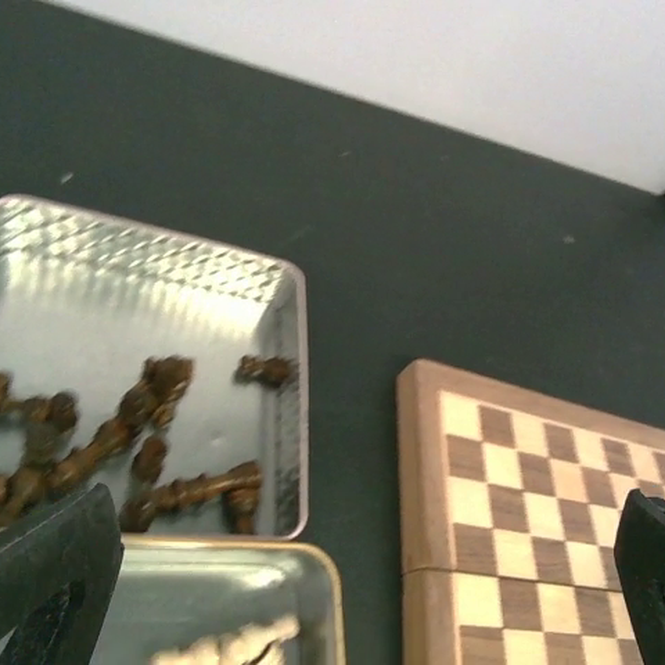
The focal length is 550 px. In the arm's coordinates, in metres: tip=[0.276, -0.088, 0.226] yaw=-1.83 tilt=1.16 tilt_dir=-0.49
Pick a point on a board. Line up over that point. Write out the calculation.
Board: at (517, 477)
Where the gripper would land: (151, 658)
Gap right in the image ≈ 0.211 m
Gap up in the image ≈ 0.121 m
Image right, in the arm's axes = (cos(yaw), sin(yaw)) = (cos(-1.83), sin(-1.83)) = (-0.256, -0.967)
Image up, in the arm's axes = (-sin(yaw), cos(yaw)) = (0.967, -0.256)
Move = gap right × image right + gap up × image up = 0.211 × (-0.256, -0.967) + 0.121 × (0.967, -0.256) = (0.063, -0.235) m
Goal = tip + move = (0.276, -0.088) + (0.063, -0.235) = (0.339, -0.323) m
Distance to move = √(0.063² + (-0.235)²) = 0.243 m
Lined up already (within 0.02 m)? 0.243 ≥ 0.02, so no
